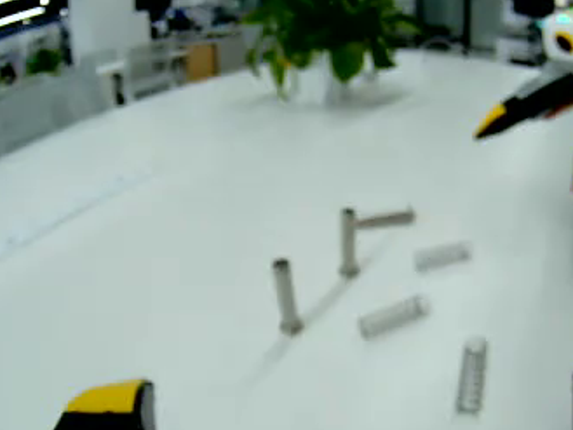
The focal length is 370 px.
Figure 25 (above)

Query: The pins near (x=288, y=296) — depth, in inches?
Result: 9.2 inches
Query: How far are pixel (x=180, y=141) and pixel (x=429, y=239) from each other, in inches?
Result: 19.2 inches
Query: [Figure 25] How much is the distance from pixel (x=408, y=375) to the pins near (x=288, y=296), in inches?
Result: 3.6 inches
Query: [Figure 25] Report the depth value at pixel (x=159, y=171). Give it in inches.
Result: 21.2 inches
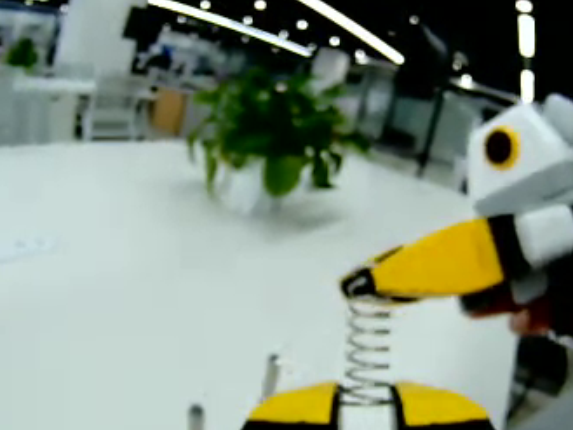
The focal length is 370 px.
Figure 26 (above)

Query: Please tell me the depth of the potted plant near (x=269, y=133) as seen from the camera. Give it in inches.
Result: 26.3 inches
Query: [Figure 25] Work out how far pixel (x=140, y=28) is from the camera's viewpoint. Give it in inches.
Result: 187.6 inches
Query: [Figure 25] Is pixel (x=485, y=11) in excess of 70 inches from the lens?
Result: yes
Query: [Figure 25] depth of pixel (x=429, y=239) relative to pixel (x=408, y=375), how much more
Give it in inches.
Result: 4.7 inches
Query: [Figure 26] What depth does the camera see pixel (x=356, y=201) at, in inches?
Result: 41.3 inches
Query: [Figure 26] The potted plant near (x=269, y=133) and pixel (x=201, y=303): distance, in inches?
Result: 14.0 inches
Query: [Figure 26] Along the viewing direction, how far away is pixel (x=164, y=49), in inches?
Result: 206.8 inches
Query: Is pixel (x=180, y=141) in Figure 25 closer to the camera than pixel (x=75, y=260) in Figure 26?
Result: no
